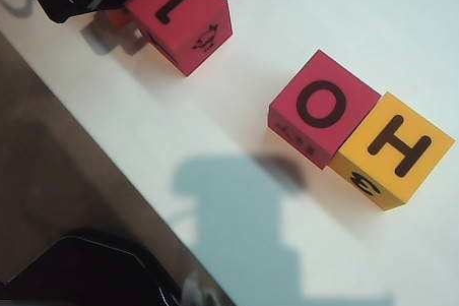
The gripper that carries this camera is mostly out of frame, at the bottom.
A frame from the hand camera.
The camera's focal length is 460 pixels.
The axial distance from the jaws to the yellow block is 7 in.
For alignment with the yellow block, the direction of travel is right.
